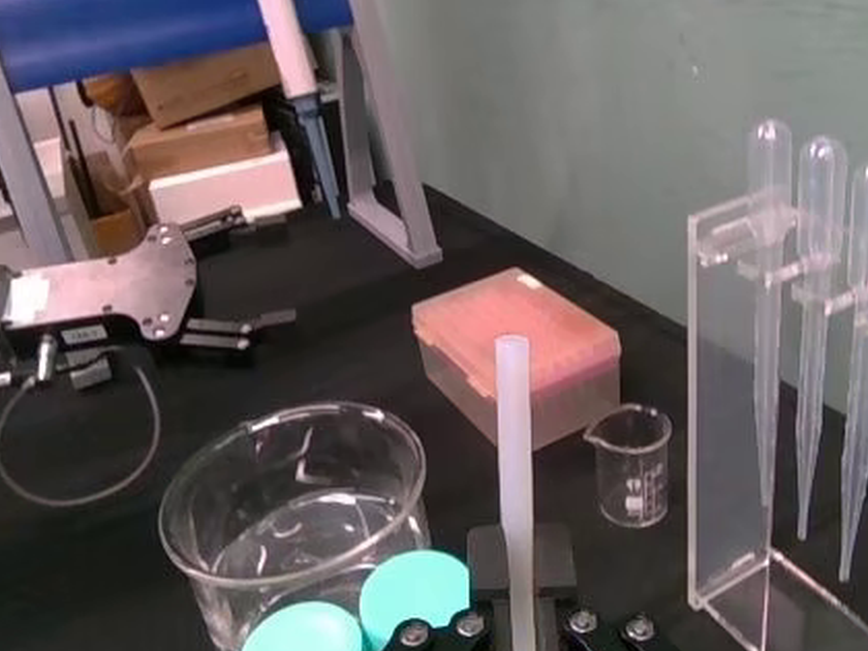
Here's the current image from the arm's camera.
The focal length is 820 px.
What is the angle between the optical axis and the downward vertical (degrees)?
60°

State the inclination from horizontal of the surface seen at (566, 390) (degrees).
88°

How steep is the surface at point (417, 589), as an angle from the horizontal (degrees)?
4°

